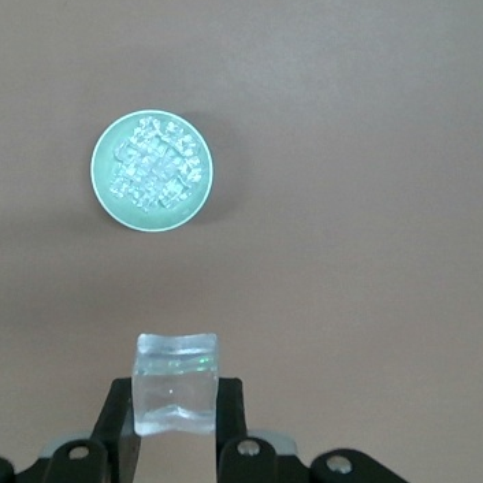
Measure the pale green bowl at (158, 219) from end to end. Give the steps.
Real span ≈ 13.4 cm
Edges: (108, 127), (194, 214)
Span in the image = √((194 − 108)² + (214 − 127)²) = 122 px
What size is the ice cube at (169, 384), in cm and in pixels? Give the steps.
Real span ≈ 2.3 cm
Edges: (133, 384), (216, 384)
Span in the image = 216 − 133 = 83 px
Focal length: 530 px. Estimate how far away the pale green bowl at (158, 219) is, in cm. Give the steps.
Depth = focal length × real span ÷ span in the image = 530 × 13.4 ÷ 122 = 58.2 cm
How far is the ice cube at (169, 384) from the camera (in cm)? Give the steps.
Depth = focal length × real span ÷ span in the image = 530 × 2.3 ÷ 83 = 14.7 cm
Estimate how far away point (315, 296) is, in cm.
65.7
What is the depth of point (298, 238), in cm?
64.4
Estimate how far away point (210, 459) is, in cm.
70.0
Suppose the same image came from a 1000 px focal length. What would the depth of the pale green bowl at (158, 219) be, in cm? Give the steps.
Depth = focal length × real span ÷ span in the image = 1000 × 13.4 ÷ 122 = 109.8 cm
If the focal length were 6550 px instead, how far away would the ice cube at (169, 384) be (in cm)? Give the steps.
Depth = focal length × real span ÷ span in the image = 6550 × 2.3 ÷ 83 = 181.5 cm
